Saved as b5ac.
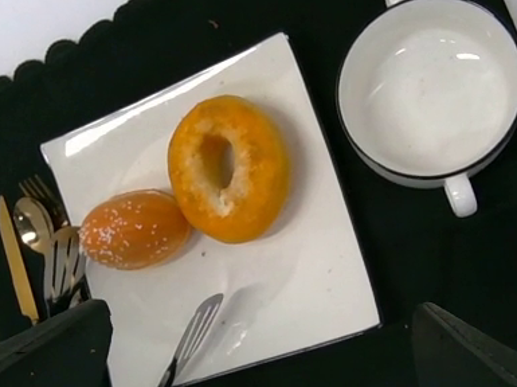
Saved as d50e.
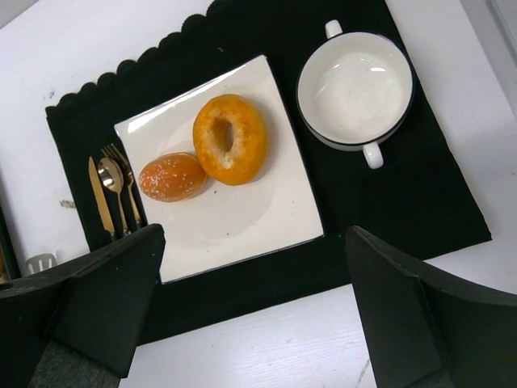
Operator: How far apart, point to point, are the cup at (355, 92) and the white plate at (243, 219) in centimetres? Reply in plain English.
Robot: It comes to 18.4 cm.
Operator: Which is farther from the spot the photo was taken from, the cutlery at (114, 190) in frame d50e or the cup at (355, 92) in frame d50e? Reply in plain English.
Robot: The farther one is the cutlery.
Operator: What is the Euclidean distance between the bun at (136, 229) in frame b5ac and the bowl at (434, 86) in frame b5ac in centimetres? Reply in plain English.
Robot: 21.6 cm
